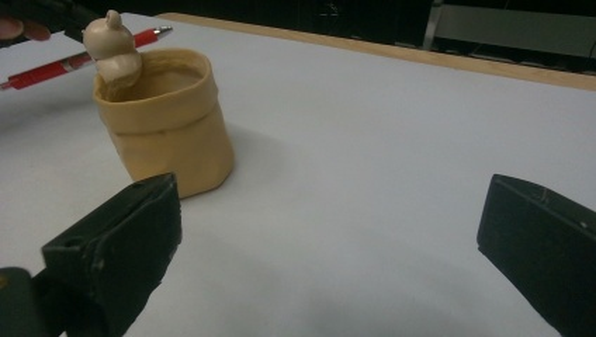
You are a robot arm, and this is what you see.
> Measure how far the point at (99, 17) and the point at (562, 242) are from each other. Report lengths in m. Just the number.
0.325
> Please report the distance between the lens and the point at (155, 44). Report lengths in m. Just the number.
0.445
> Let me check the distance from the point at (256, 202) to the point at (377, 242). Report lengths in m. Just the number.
0.080
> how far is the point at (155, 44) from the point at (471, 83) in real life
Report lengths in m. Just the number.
0.421
